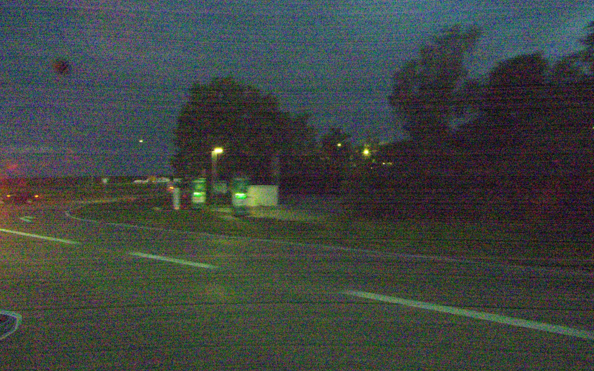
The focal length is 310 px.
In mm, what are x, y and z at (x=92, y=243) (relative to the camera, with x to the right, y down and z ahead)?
(-6046, 1646, 9257)

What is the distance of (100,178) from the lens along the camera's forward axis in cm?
3171

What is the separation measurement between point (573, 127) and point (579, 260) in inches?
187

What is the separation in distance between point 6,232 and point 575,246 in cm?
1849

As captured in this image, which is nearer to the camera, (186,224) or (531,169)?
(531,169)

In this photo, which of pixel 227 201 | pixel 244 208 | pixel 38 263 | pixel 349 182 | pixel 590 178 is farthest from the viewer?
pixel 227 201

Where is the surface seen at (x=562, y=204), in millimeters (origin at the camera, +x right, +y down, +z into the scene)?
(8344, 590, 9771)

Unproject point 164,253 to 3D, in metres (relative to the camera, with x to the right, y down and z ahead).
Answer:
(-3.33, 1.63, 7.84)

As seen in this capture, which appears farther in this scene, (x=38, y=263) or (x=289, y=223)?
(x=289, y=223)

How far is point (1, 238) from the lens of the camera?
33.2 feet

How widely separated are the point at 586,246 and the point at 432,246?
3.64 m

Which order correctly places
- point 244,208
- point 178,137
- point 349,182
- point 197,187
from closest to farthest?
point 349,182
point 244,208
point 197,187
point 178,137

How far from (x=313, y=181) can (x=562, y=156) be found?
40.8 metres

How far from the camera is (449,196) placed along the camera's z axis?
1254 centimetres

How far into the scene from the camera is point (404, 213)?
12.3 m

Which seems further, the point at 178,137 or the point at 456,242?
the point at 178,137

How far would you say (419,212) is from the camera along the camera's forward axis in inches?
460

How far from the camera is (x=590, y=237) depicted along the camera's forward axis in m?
8.28

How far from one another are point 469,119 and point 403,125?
18.0 feet

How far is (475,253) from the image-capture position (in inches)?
297

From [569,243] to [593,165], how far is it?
2694 millimetres

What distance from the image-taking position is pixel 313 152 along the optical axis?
53.7 meters

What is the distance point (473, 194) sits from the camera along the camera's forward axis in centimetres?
1141
